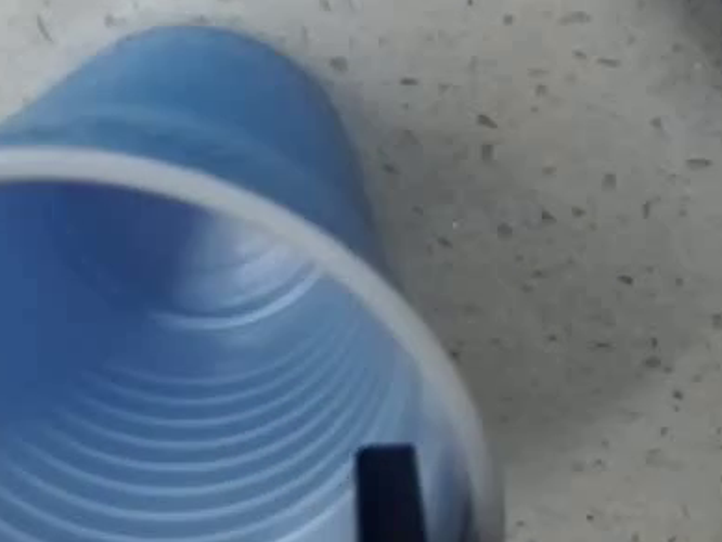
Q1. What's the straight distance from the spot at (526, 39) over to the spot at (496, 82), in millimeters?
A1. 9 mm.

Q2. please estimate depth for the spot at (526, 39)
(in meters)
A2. 0.245 m.

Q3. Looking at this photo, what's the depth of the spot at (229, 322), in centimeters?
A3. 24.9 cm.

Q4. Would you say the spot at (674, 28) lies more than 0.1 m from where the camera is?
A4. Yep.

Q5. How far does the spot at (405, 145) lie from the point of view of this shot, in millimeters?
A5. 254 mm.

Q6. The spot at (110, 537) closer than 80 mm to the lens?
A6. Nope.

